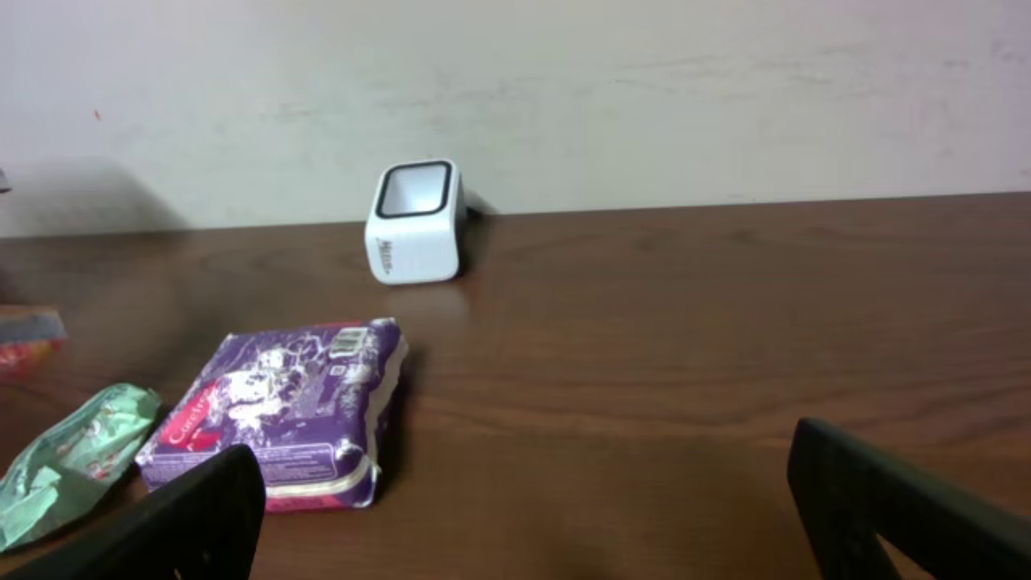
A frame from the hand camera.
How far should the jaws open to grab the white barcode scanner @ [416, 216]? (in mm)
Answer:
91
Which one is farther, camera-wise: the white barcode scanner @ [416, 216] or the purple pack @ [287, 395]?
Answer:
white barcode scanner
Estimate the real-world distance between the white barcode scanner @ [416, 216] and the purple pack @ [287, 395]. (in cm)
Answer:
23.7
